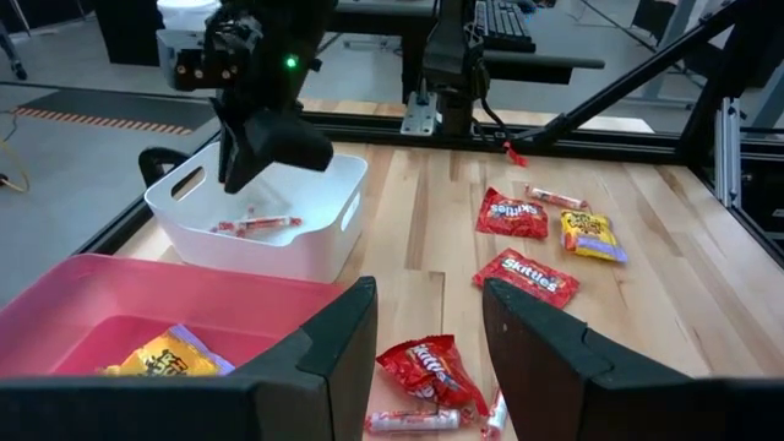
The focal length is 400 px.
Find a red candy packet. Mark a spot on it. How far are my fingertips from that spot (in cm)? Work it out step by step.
Where the fingertips would meet: pixel (432, 293), depth ≈ 11.0 cm
Red candy packet: pixel (534, 277), depth ≈ 40.3 cm
Ahead = object depth - fingertip depth = 40.3 - 11.0 = 29.3 cm
Right of the fingertips ≈ 13.1 cm
Down from the fingertips ≈ 3.5 cm
Total distance = √(ahead² + right² + down²) = √(29.3² + 13.1² + 3.5²) = 32.3 cm
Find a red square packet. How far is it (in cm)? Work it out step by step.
Location: (510, 216)
Edge pixels: (481, 209), (546, 218)
Apparent size = √((546 - 481)² + (218 - 209)²) = 66 px
Actual size ≈ 7.7 cm
Depth = focal length × actual size / apparent size = 400 × 7.7 / 66 = 46.7 cm
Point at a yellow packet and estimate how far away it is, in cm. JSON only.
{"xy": [589, 239], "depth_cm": 43.9}
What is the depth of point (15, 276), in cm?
160.6
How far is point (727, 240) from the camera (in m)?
0.463
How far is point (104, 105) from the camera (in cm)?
304.4
